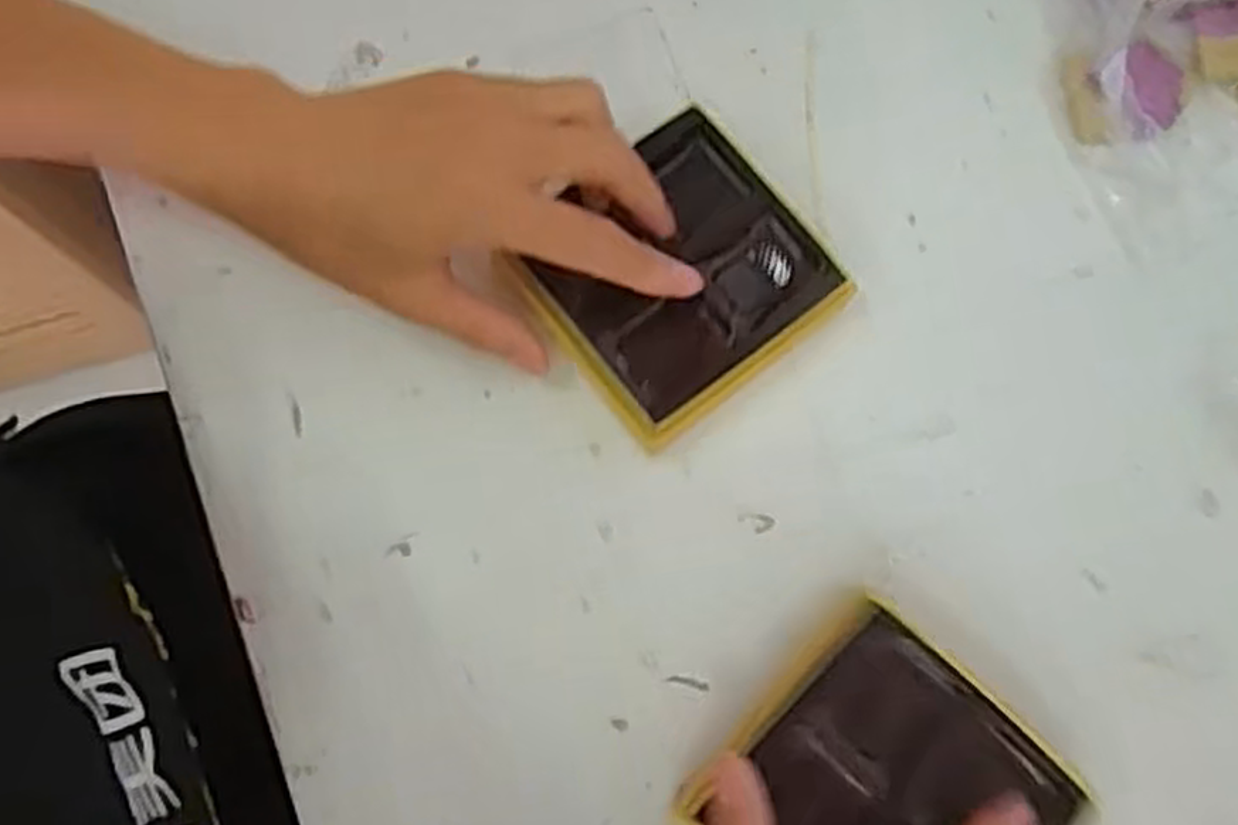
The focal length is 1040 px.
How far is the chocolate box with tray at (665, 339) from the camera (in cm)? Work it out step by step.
Opposite edges: (572, 355), (777, 194)
True size ≈ 9.6 cm
Size in pixels = √((777 − 572)² + (355 − 194)²) = 261 px
Depth = focal length × true size ÷ size in pixels = 1040 × 9.6 ÷ 261 = 38.3 cm
